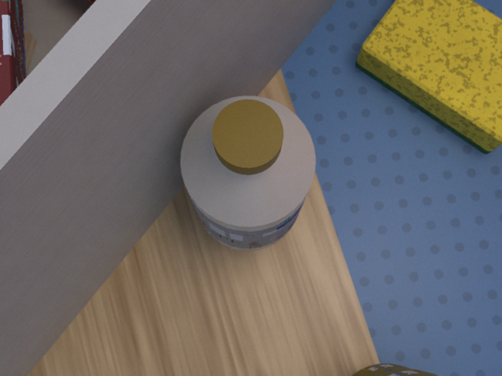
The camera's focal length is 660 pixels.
**Please identify which of the bottle at (x=248, y=171) and pixel (x=422, y=245) is nearest the camera. Answer in a sentence.**
The bottle at (x=248, y=171) is nearer.

**Please identify which of pixel (x=377, y=371) and pixel (x=77, y=59) is nearest the camera. Answer in a sentence.**
Pixel (x=77, y=59) is nearer.

**Please identify which of pixel (x=150, y=160) and pixel (x=467, y=16) is nearest the camera. Answer in a sentence.**
Pixel (x=150, y=160) is nearer.

**Please identify which of pixel (x=121, y=356) and pixel (x=299, y=165) is nearest the camera. Answer in a sentence.**
Pixel (x=299, y=165) is nearer.

